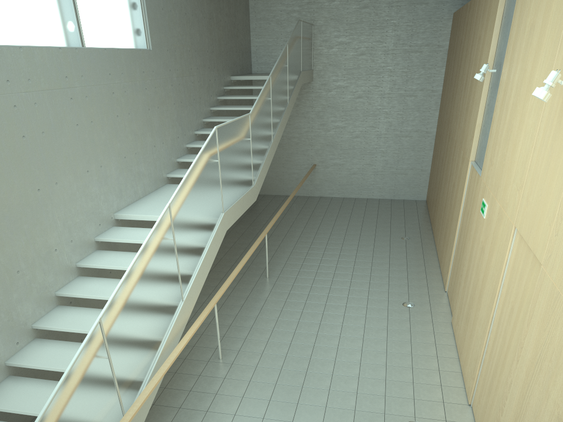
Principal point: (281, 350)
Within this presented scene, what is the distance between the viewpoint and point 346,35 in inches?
434

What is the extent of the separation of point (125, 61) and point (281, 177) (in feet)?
23.6

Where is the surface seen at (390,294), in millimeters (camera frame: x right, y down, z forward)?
(1792, -919, 7670)

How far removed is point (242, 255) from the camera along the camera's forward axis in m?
9.29

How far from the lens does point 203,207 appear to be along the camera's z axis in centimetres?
534

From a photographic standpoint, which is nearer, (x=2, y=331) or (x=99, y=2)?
(x=2, y=331)

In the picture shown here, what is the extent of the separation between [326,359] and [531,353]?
9.72 feet

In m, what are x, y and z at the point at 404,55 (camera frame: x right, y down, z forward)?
(2.90, -6.96, 11.01)

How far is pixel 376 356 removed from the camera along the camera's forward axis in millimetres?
6109

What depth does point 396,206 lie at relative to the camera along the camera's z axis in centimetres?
1216

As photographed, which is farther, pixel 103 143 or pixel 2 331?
pixel 103 143

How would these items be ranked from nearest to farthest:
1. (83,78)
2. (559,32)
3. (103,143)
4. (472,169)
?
(559,32) < (83,78) < (103,143) < (472,169)

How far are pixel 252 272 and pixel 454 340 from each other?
3.86 meters

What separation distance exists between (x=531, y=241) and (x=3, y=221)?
4.70 metres

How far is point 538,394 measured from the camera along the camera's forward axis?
317 cm

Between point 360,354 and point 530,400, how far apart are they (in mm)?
2939

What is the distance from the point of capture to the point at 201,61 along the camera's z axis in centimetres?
869

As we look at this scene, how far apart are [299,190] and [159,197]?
692cm

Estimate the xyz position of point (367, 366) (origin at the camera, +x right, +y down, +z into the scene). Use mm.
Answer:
(1088, 203, 5905)

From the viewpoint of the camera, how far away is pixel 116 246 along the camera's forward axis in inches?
254

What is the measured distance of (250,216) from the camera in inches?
457

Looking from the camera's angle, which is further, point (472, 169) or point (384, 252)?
point (384, 252)

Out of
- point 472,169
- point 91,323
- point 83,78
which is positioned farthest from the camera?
point 472,169
